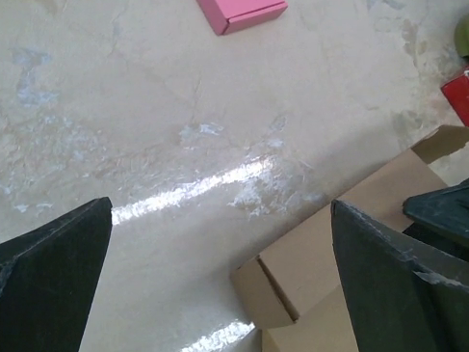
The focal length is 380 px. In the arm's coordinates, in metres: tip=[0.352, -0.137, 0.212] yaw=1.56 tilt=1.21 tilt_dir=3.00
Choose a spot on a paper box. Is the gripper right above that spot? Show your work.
Paper box: at (288, 286)
Going straight down, the gripper lands at: (156, 246)
Error right in the image ≈ 0.078 m
Error up in the image ≈ -0.032 m
Image right, in the arm's axes = (cos(yaw), sin(yaw)) = (cos(1.56), sin(1.56)) = (0.011, 1.000)
Image up, in the arm's axes = (-sin(yaw), cos(yaw)) = (-1.000, 0.011)
Move = error right * image right + error up * image up = 0.078 * (0.011, 1.000) + (-0.032) * (-1.000, 0.011) = (0.033, 0.078) m
Target = tip + move = (0.352, -0.137) + (0.033, 0.078) = (0.385, -0.059) m
Distance to move = sqrt(0.033^2 + 0.078^2) = 0.085 m
Lined up (within 0.02 m)? 0.085 >= 0.02, so no
